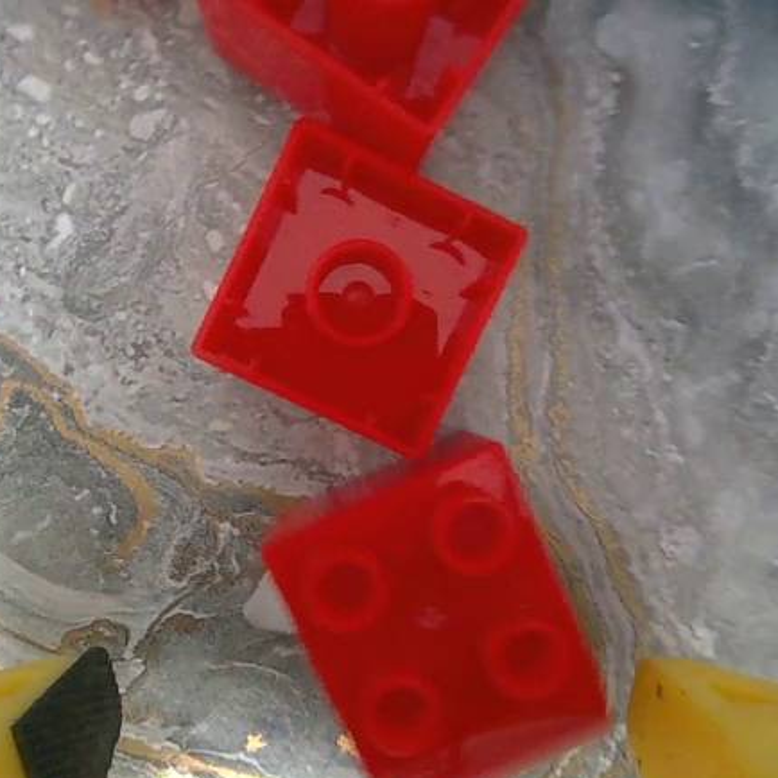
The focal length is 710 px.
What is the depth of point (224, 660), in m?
0.103
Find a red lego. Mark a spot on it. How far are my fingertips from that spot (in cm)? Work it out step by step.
Where the fingertips would meet: at (366, 695), depth ≈ 9.3 cm
Red lego: at (416, 578), depth ≈ 8.3 cm
Ahead = object depth - fingertip depth = 8.3 - 9.3 = -1.0 cm
Right of the fingertips ≈ 0.6 cm
Down from the fingertips ≈ -1.8 cm
Distance = √(ahead² + right² + down²) = √((-1.0)² + 0.6² + (-1.8)²) = 2.1 cm
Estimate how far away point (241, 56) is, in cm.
8.8
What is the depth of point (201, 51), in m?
0.096
